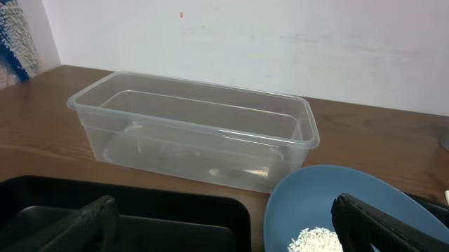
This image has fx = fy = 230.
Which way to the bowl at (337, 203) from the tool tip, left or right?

right

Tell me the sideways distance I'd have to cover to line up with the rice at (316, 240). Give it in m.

right by 0.096 m

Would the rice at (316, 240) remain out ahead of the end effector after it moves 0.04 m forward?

yes

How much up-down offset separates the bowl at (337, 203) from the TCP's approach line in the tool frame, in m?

up by 0.002 m

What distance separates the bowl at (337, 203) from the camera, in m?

0.094 m

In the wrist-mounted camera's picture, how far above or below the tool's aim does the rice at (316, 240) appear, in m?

down by 0.141 m

